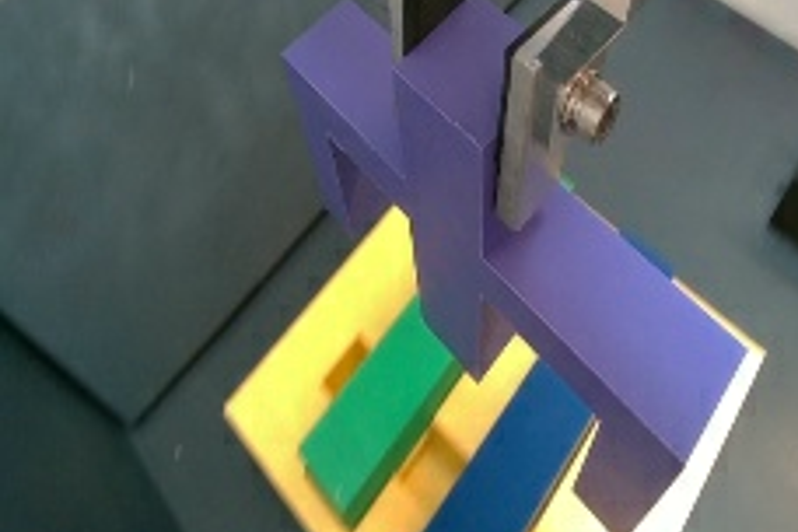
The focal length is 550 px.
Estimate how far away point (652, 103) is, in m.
0.481
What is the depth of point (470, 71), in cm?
14.2
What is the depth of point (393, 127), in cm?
18.3
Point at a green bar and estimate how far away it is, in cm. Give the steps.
Location: (397, 393)
Edge pixels: (349, 387), (419, 440)
Size in the image = √((419 − 349)² + (440 − 387)²) = 88 px
Actual size ≈ 4.6 cm
Distance = focal length × actual size ÷ size in the image = 550 × 4.6 ÷ 88 = 28.8 cm
